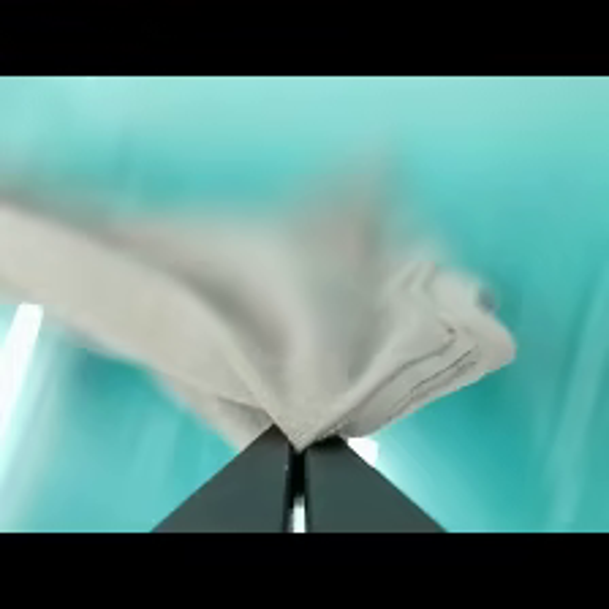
How far does the camera sit from the point at (270, 441) (centimetres)? Answer in JSON. -> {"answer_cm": 14.5}
Does the point at (183, 509) appear deeper in the image than the point at (316, 447)? Answer in JSON. -> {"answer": false}
Compute the norm of the vector from the point at (183, 509) to the point at (322, 474). Answer in centimetres. Answer in JSON. -> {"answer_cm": 3.0}
If I'm looking through this camera, how far away is the point at (322, 474) (centimetres)? Answer in JSON. -> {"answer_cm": 12.7}
Compare the depth of the point at (311, 449) and the point at (194, 507); which is closer to the camera? Answer in JSON. -> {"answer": "point at (194, 507)"}
